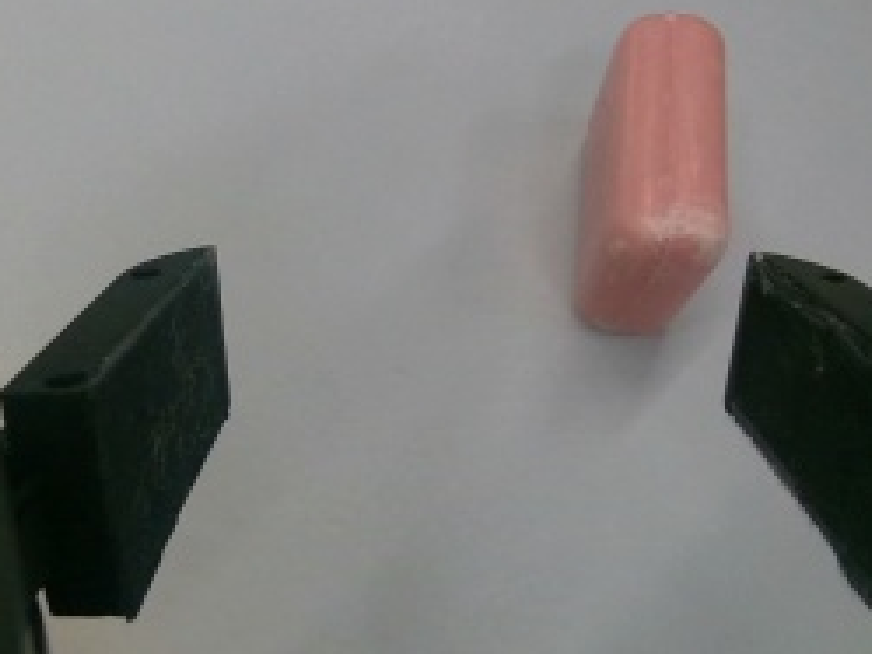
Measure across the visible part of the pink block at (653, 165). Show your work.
Real span ≈ 8.7 cm
Endpoints: (653, 15), (653, 333)
Apparent span = 333 - 15 = 318 px
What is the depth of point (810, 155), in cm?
24.9
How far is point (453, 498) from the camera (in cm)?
20.3
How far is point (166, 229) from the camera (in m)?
0.24
